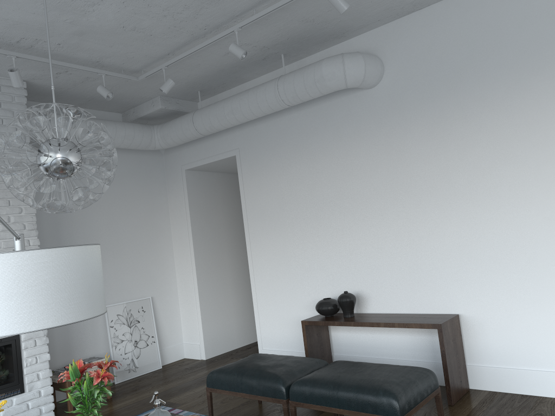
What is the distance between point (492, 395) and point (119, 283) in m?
4.14

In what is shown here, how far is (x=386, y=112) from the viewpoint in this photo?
4.37 m

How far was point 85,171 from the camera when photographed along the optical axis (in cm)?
227

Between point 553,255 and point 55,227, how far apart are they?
4791 mm

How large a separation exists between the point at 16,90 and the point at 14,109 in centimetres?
18

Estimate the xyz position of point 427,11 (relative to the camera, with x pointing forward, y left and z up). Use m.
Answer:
(4.10, -1.28, 1.68)

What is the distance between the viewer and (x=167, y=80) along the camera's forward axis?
4.51 meters

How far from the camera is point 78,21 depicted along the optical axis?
3.63 metres

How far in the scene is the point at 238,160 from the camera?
560 centimetres

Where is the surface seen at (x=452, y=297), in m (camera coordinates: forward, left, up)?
(4.03, -1.47, -0.75)

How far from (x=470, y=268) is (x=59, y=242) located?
420 centimetres

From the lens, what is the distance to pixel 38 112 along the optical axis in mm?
2360

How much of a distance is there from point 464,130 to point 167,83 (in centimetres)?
268

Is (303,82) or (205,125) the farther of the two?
(205,125)

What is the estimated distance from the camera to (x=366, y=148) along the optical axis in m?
4.52

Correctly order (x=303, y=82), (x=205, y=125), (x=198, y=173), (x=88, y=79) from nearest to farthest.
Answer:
(x=303, y=82)
(x=88, y=79)
(x=205, y=125)
(x=198, y=173)

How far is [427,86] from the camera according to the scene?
412cm

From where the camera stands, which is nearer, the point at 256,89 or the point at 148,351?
the point at 256,89

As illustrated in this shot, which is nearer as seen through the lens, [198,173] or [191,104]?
[191,104]

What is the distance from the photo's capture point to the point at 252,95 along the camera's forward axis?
4.83 metres

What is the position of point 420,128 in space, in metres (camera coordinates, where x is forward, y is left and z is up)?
(4.18, -1.24, 0.69)

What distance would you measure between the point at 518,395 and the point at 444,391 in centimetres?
55

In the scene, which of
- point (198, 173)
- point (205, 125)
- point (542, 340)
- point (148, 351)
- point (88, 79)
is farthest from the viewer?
point (198, 173)
